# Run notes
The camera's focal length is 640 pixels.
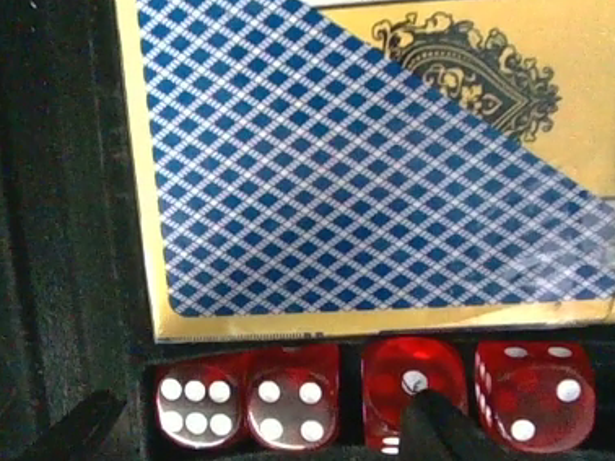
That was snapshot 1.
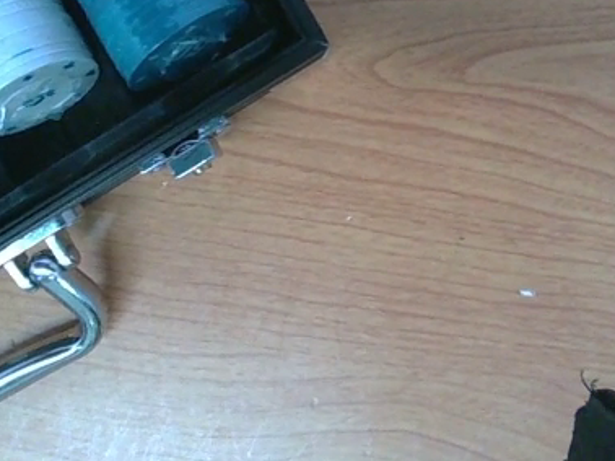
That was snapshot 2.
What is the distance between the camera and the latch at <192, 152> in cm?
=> 16.9
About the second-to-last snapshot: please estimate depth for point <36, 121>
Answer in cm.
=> 11.6
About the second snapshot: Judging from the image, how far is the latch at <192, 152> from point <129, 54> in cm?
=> 3.1
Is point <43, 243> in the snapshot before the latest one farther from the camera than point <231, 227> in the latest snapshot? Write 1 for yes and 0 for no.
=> 0
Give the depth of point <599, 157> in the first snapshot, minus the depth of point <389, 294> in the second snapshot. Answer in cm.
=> -10.9
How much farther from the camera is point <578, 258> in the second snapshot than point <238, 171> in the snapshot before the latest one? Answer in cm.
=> 10.2
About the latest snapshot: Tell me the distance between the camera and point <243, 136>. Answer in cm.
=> 19.5
